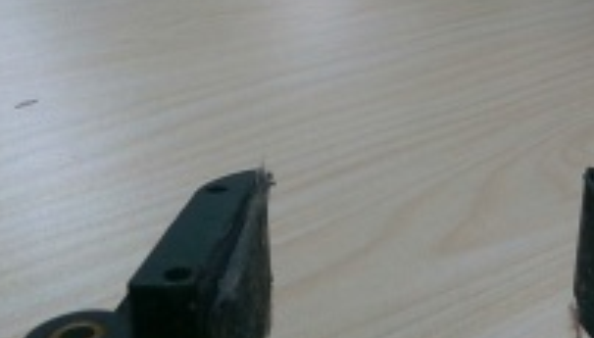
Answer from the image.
### Is the camera closer to point (x=327, y=24) than to point (x=298, y=327)?
No

### What's the length of the vector from point (x=66, y=230) to point (x=327, y=24) (inches)?
7 inches

### Distance between point (x=419, y=124) and point (x=313, y=330) please
I need it in inches.
4 inches

### Give me the range from the camera to point (x=313, y=330). I need it in inches.
7 inches

### Checking: how far is point (x=16, y=13) from my camera right now (inches)?
13 inches

### How far back from the lens is point (x=66, y=230) (inches)?
8 inches

